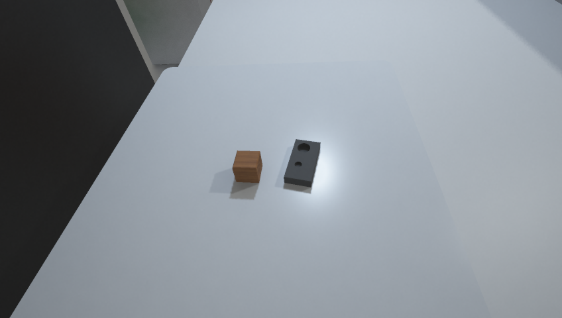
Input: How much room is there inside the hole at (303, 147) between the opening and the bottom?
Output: Approximately 0.7cm.
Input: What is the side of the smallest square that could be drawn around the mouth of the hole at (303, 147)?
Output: Approximately 1.6cm.
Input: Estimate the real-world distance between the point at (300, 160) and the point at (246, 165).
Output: Approximately 6.4cm.
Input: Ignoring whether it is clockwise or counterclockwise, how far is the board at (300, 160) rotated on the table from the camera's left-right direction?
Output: Approximately 75°.
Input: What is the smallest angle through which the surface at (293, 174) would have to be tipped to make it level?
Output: Approximately 1°.
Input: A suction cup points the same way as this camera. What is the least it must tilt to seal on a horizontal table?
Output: Approximately 41°.
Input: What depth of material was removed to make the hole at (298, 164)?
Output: Approximately 0.4cm.
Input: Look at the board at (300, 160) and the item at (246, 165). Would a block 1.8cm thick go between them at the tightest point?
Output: Yes.
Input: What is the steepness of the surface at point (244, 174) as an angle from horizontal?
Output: Approximately 90°.
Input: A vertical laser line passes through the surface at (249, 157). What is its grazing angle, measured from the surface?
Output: Approximately 90°.
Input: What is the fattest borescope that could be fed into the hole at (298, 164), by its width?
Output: Approximately 0.8cm.
